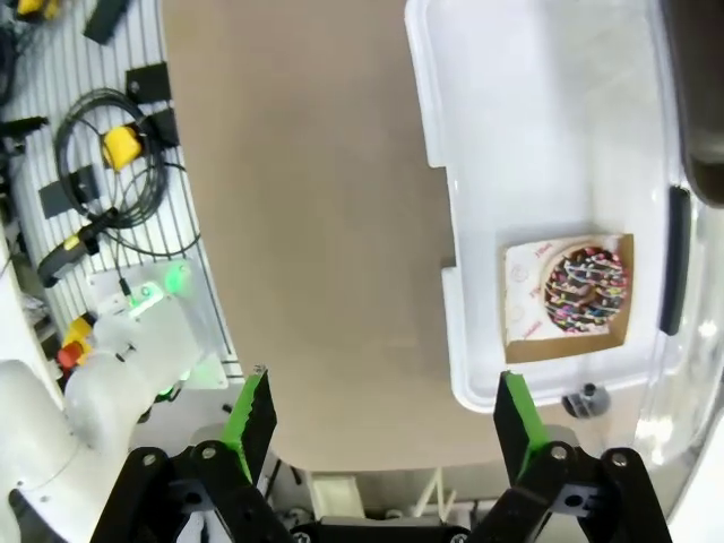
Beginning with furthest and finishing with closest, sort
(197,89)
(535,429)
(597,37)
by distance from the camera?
(197,89), (597,37), (535,429)

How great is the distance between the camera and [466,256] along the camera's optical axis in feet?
1.294

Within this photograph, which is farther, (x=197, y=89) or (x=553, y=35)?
(x=197, y=89)

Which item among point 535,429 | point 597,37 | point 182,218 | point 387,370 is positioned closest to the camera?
point 535,429

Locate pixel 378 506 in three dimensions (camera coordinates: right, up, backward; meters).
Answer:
(0.079, -1.109, -1.813)

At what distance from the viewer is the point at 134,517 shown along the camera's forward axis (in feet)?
0.227

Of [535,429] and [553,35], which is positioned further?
[553,35]

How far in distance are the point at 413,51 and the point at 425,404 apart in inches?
15.33

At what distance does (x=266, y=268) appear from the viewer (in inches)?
17.19

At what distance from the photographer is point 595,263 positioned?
350 millimetres

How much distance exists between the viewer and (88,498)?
0.330 meters

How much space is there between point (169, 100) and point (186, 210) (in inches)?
6.76

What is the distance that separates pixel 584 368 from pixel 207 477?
451mm

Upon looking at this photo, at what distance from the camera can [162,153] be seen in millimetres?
532

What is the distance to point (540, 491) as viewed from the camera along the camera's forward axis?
0.077 metres

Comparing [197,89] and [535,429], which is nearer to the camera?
[535,429]

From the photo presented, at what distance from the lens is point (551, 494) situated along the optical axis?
7.6 centimetres

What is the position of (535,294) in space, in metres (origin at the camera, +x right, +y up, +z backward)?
(0.182, -0.013, -0.402)

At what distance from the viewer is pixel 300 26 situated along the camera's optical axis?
33.9cm

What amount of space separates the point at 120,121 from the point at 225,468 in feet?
2.060

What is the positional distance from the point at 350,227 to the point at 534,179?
0.625ft

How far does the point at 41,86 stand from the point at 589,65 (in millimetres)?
849

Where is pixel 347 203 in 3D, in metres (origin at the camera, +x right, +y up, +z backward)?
(-0.014, 0.078, -0.401)
